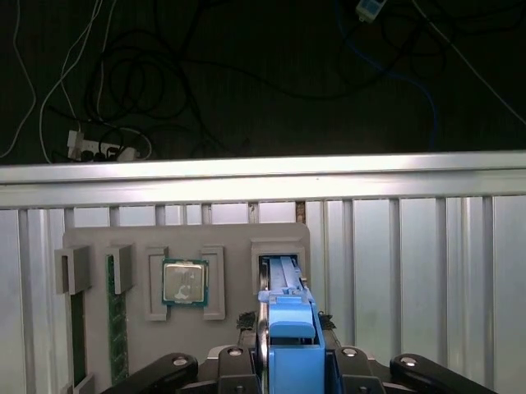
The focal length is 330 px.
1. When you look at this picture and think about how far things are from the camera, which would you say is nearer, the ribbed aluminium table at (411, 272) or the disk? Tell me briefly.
The disk is the nearer one.
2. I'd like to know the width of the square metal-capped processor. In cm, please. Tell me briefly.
About 3.6 cm.
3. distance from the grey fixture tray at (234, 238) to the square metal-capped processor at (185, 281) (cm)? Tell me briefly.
Estimated: 5.2 cm.
